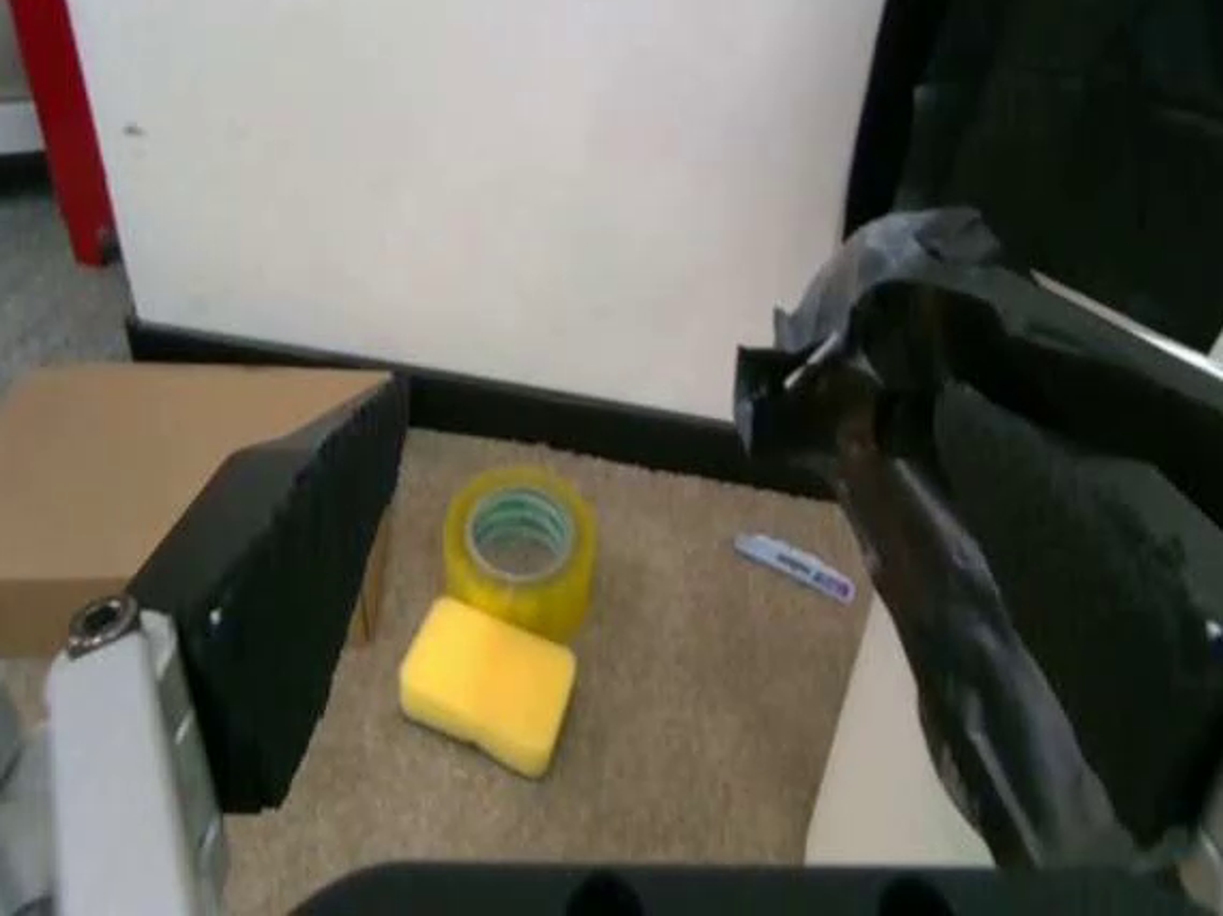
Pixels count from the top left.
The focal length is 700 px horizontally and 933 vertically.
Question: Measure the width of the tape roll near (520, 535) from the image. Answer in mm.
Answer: 121 mm.

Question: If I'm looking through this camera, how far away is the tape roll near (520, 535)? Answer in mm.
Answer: 599 mm.

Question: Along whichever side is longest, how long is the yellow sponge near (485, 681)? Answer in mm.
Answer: 113 mm.

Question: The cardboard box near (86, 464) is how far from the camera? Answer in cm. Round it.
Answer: 52 cm.

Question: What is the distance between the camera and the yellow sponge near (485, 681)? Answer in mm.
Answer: 481 mm.

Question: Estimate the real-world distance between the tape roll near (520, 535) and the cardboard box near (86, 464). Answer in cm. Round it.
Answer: 33 cm.

